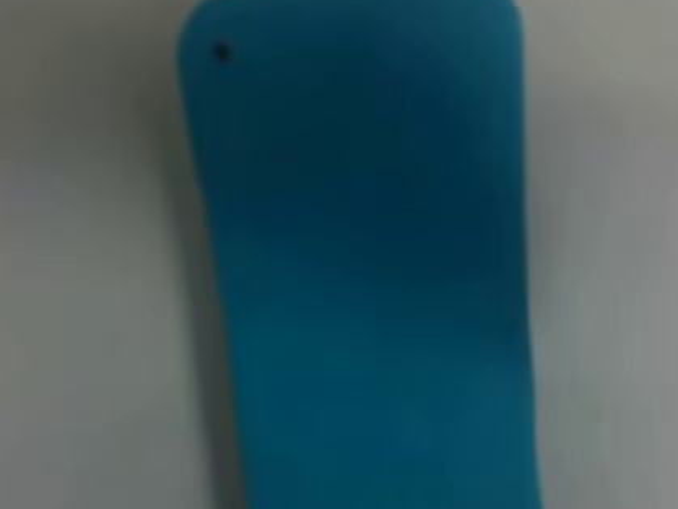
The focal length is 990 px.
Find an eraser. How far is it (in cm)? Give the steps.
Pixel: (368, 322)
Edges: (225, 323), (529, 310)
Span in pixels = sqrt((529 - 225)^2 + (323 - 310)^2) = 304 px
True span ≈ 4.8 cm
Depth = focal length * true span / span in pixels = 990 * 4.8 / 304 = 15.6 cm
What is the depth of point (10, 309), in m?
0.157
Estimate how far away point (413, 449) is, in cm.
16.1
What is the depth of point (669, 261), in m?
0.160
